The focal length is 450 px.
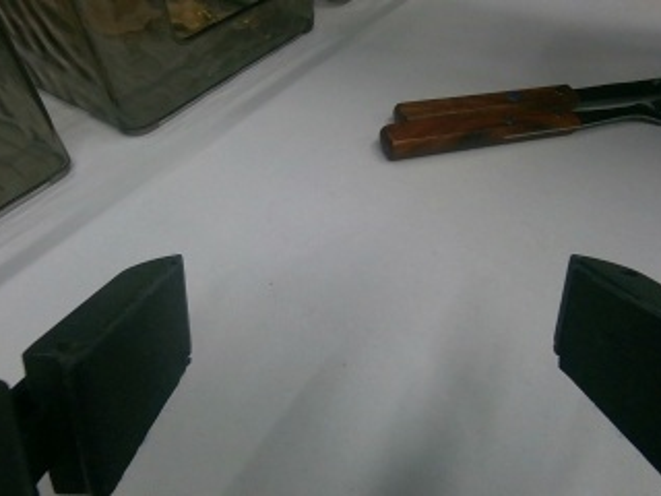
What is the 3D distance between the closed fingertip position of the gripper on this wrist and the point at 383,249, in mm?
57

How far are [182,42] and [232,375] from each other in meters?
0.16

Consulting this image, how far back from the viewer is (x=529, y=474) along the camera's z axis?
119mm

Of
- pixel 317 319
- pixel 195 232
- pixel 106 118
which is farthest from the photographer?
pixel 106 118

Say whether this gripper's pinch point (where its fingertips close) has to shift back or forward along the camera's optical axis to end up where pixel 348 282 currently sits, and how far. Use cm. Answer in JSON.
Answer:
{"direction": "forward", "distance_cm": 4.5}

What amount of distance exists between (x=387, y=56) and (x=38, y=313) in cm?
22.3

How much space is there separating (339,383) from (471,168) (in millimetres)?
118

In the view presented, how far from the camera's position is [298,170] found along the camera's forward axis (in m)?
0.20

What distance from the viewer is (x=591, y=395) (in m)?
0.08

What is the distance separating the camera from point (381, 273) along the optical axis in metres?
0.16

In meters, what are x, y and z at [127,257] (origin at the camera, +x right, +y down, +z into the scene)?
(-0.074, 0.003, 0.163)

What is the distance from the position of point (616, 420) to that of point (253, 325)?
0.337ft

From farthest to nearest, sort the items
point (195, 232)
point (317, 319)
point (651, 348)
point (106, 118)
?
point (106, 118) → point (195, 232) → point (317, 319) → point (651, 348)

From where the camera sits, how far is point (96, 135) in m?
0.21

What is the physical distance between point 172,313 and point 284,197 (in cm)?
10.7

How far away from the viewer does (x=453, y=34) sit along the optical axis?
289mm

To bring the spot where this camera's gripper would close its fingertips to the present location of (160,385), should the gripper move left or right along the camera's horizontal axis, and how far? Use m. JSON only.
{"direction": "left", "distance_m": 0.041}

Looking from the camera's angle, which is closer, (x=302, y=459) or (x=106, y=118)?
(x=302, y=459)

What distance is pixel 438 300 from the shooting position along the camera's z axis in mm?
155

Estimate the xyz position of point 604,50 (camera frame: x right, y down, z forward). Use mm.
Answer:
(171, -123, 277)

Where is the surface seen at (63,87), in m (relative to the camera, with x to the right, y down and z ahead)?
(-0.129, -0.078, 0.216)

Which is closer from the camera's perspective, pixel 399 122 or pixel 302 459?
pixel 302 459

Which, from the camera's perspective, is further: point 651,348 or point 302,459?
point 302,459

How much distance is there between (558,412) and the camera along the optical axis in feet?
0.43

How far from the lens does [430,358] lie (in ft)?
0.46

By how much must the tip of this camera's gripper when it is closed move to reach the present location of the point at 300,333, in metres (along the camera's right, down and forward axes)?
(-0.020, 0.020, 0.032)

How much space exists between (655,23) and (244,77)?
0.920 ft
